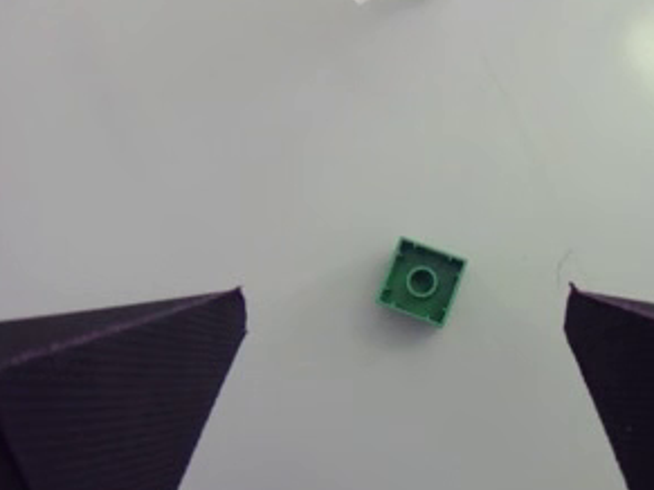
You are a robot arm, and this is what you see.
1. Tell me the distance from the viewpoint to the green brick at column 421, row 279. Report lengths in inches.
8.8 in
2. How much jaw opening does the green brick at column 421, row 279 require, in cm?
3.1 cm
